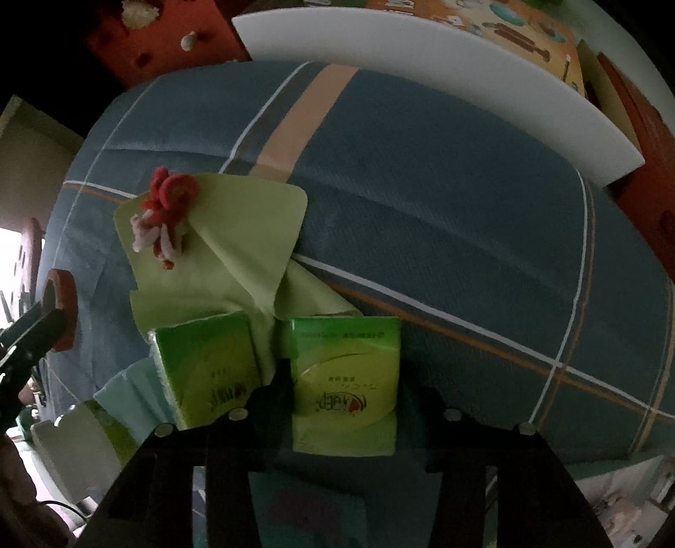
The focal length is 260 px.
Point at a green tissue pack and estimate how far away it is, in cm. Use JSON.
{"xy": [346, 384], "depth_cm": 10.1}
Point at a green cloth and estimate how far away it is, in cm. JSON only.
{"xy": [236, 236], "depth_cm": 12.5}
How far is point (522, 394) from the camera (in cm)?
11.6
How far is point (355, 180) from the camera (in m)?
0.13
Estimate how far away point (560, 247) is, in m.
0.12
